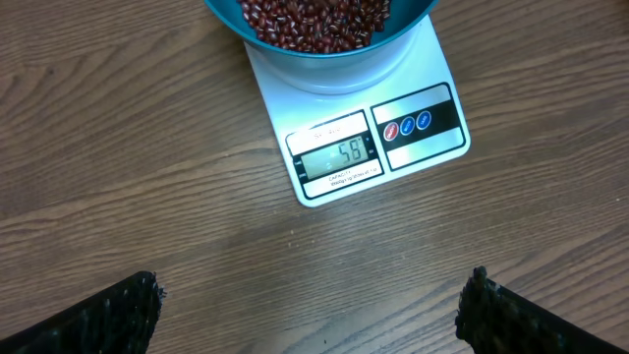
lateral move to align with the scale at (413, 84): right by 8.0 cm
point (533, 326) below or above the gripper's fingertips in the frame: below
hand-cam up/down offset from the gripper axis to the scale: up by 2.7 cm
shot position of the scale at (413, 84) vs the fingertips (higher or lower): higher
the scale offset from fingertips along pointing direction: 19.6 cm
